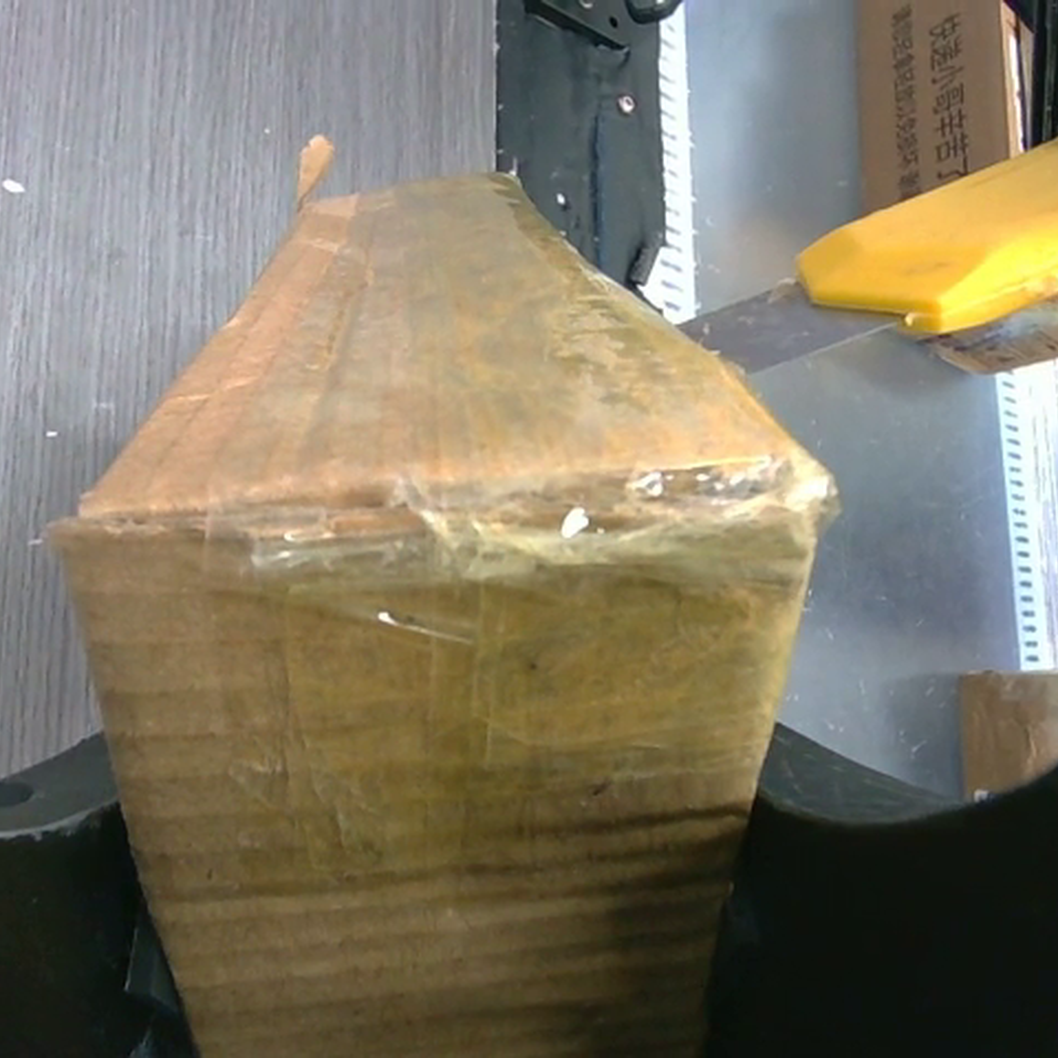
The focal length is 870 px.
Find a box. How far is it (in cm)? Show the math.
Pixel: (437, 574)
Edges: (83, 618), (799, 614)
Size in the image = sqrt((799 - 83)^2 + (618 - 614)^2) = 716 px
True size: about 5.0 cm
Distance from the camera = focal length * true size / size in the image = 870 * 5.0 / 716 = 6.1 cm
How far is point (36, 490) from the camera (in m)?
0.268
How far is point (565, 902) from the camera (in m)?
0.071
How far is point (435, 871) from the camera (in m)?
0.069
